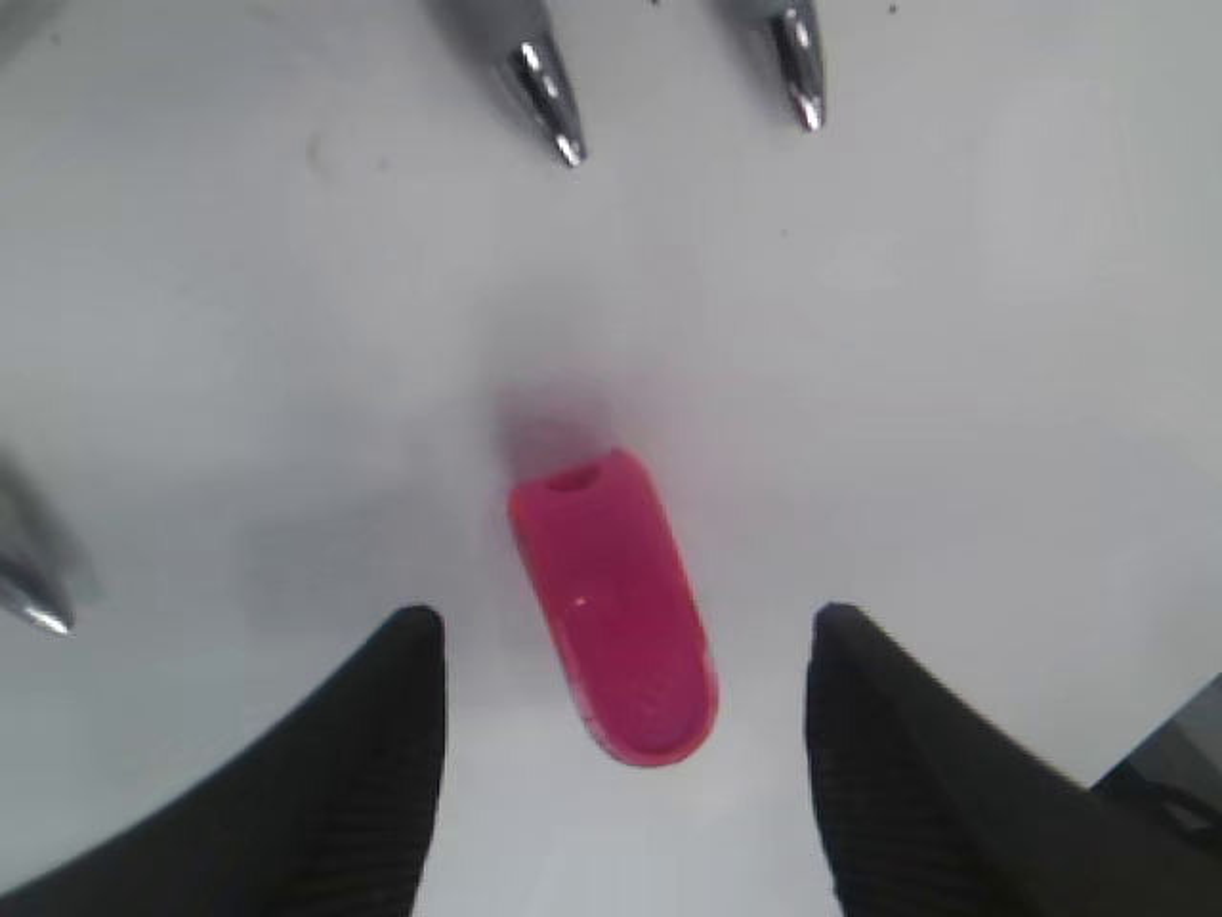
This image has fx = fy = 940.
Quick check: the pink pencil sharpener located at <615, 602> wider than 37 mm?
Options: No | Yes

No

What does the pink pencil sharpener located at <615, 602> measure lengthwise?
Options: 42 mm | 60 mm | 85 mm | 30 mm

42 mm

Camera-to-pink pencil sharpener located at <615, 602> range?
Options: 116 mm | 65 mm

116 mm

